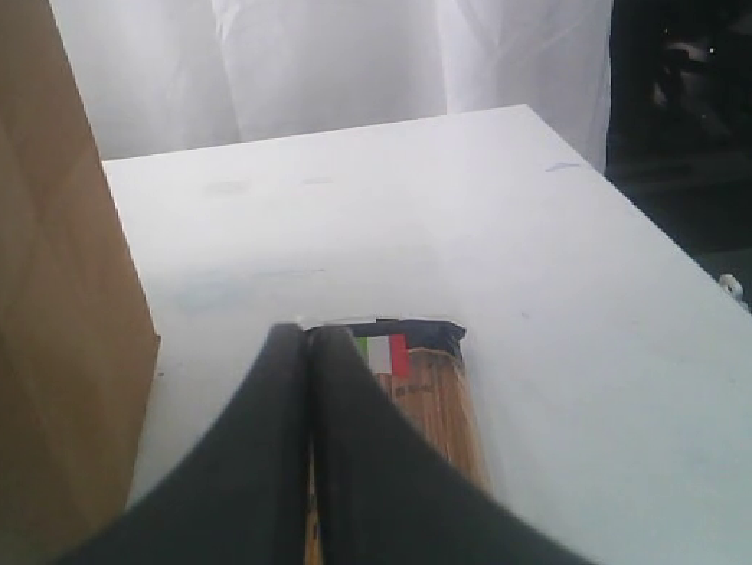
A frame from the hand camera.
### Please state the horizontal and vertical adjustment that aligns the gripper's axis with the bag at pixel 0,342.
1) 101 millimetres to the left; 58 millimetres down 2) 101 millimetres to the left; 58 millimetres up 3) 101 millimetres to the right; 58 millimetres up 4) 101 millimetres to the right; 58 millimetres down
1)

